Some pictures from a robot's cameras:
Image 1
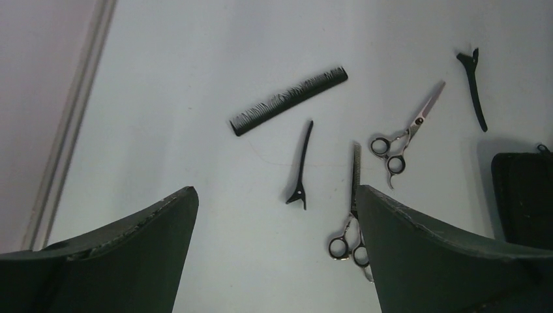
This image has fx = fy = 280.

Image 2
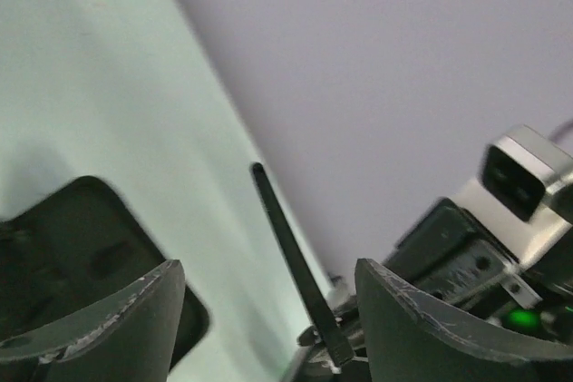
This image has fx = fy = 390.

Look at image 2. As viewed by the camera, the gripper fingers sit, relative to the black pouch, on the right.
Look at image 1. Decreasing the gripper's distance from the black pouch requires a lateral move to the right.
